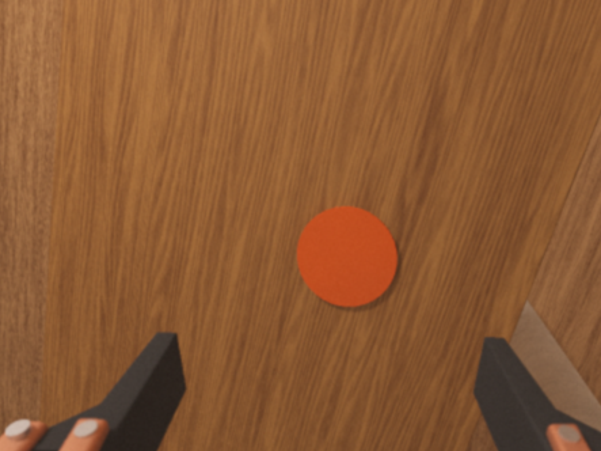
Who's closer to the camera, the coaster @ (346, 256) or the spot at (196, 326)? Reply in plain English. From the camera's viewpoint, the closer of the coaster @ (346, 256) and the spot at (196, 326) is the coaster @ (346, 256).
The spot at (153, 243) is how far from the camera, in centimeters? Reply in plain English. Relative to the camera, the spot at (153, 243) sits at a depth of 46.0 cm.
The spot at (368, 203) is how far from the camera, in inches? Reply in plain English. Along the camera's viewing axis, the spot at (368, 203) is 15.0 in out.
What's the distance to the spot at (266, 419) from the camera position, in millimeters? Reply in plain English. The z-distance from the camera to the spot at (266, 419) is 451 mm.
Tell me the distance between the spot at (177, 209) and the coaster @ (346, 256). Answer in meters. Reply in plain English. The spot at (177, 209) and the coaster @ (346, 256) are 0.188 m apart.
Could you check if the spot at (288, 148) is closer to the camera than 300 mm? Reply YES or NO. NO
